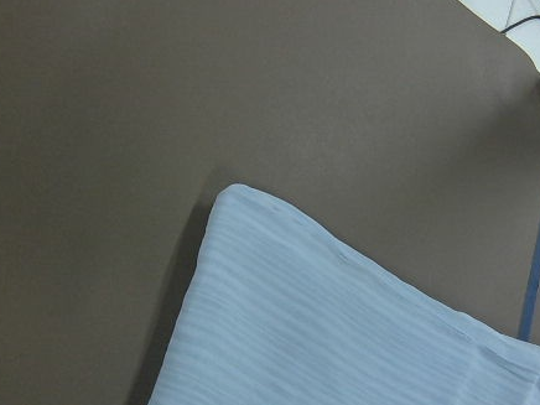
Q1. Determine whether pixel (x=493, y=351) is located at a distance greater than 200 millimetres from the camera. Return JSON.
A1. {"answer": true}

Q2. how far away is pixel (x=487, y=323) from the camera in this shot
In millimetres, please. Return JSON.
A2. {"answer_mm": 352}

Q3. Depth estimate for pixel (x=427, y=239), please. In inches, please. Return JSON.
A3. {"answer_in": 13.6}

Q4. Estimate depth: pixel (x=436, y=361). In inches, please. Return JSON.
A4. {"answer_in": 12.8}

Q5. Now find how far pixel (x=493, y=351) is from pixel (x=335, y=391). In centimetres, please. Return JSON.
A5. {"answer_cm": 12.0}

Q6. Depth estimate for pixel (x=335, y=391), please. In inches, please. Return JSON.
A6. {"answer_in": 11.3}

